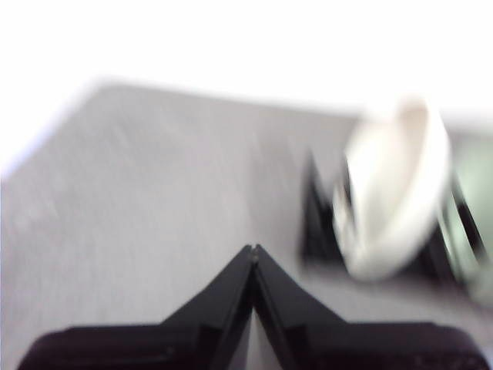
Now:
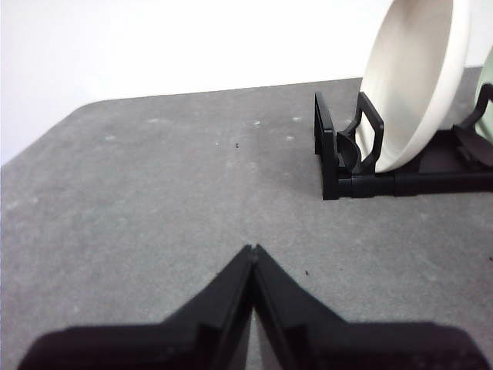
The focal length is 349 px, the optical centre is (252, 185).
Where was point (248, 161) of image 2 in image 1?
[241, 200]
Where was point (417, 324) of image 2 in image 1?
on the gripper
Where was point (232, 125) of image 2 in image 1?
[235, 148]
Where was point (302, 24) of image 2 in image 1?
[320, 48]
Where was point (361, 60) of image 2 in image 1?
[370, 90]
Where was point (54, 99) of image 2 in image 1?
[71, 73]
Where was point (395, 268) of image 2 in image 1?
hidden
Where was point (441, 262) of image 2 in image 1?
hidden
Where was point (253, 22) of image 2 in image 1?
[273, 38]
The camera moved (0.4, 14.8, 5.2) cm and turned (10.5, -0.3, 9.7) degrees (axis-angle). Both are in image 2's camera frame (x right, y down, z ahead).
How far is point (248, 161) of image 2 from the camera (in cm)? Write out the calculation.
Same point in image 1: (241, 200)
Lens distortion: small
Without the rotation = (241, 200) rotated by (-10.5, 0.3, -9.7) degrees = (251, 267)
Shift in y = 267 − 161 = 106 px
Pixels from centre = 267 − 185 = 82 px
Depth = (focal length × move down − pixels from centre × move ahead) / shift = (349 × 14.8 − 82 × 5.2) / 106 = (5165.2 − 426.4) / 106 = 4738.8 / 106 = 44.7 cm
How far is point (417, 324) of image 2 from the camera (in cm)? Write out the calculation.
Same point in image 1: it moves with the camera, so can't triangulate
Estimated depth ≈ 5.6 cm
